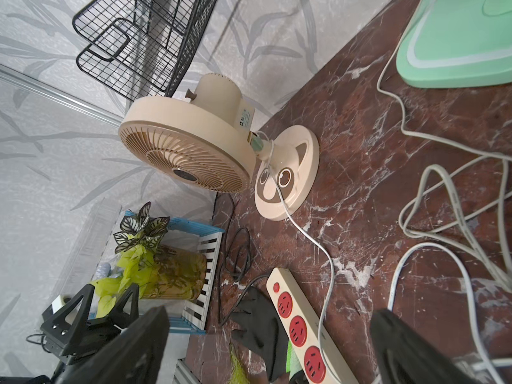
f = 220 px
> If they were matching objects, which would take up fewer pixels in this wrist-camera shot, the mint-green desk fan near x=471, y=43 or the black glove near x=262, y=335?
the black glove
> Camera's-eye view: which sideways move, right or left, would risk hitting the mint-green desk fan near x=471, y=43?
right
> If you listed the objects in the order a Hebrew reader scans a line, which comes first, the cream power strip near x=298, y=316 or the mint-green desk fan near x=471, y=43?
the mint-green desk fan
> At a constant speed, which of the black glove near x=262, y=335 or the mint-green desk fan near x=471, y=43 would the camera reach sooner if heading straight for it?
the mint-green desk fan
